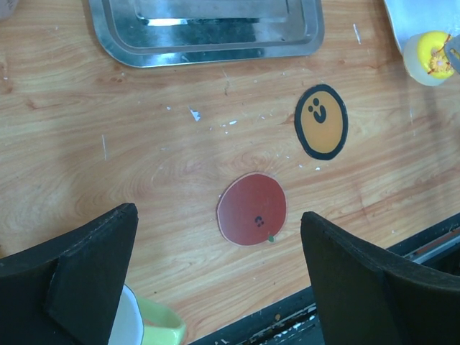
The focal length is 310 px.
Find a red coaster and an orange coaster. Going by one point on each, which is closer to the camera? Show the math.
Red coaster: pixel (252, 208), depth ≈ 34.2 cm
Orange coaster: pixel (320, 121), depth ≈ 37.8 cm
Comparison: 34.2 < 37.8
Answer: red coaster
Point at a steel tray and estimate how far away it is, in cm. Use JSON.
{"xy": [204, 39], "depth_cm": 31.3}
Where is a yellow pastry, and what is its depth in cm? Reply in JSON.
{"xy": [431, 58], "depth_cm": 37.7}
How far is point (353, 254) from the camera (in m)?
0.09
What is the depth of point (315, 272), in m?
0.12
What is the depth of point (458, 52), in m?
0.37
